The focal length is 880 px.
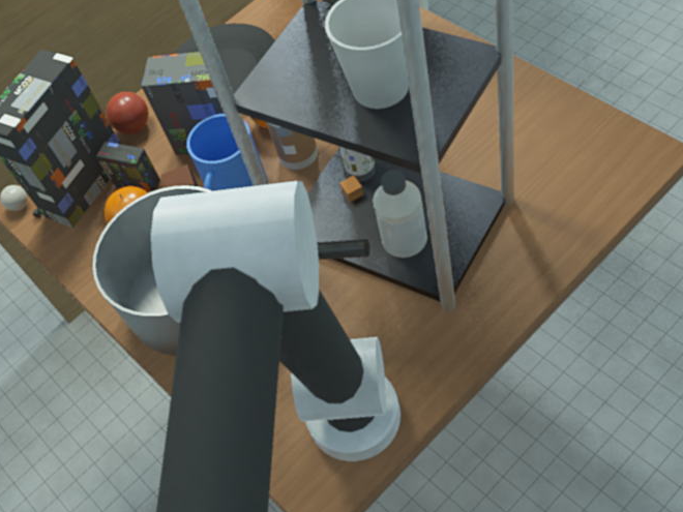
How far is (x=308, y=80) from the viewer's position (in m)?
1.017

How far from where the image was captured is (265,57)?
3.444ft

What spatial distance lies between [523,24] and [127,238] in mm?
1492

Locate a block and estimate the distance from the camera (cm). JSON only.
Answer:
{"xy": [351, 188], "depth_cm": 123.9}

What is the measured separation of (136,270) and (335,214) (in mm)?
294

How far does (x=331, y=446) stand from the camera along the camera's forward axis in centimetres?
103.3

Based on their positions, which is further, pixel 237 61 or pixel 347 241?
pixel 237 61

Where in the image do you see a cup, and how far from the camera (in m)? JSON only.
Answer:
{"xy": [369, 65], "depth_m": 0.907}

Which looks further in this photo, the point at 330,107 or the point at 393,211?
the point at 393,211

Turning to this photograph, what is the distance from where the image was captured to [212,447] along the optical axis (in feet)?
1.658

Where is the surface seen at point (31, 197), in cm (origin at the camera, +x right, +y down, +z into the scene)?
(-46.1, -8.8, 130.5)

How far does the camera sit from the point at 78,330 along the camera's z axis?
2.042 m

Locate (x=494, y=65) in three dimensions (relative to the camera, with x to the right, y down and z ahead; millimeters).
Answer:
(169, -210, 982)

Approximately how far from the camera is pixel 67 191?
1.294 meters

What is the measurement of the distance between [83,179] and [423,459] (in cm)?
86.0

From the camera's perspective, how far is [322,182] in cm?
127.8

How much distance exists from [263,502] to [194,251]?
159mm

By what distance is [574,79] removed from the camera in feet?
7.247

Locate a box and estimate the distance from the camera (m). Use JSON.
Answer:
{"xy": [51, 137], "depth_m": 1.229}

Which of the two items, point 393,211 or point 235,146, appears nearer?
point 393,211
